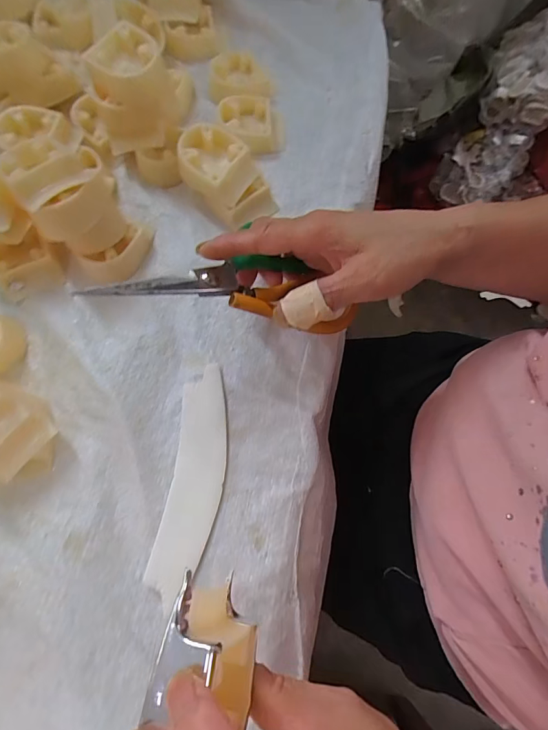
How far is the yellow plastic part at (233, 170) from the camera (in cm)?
32.2
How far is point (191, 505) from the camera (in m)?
0.267
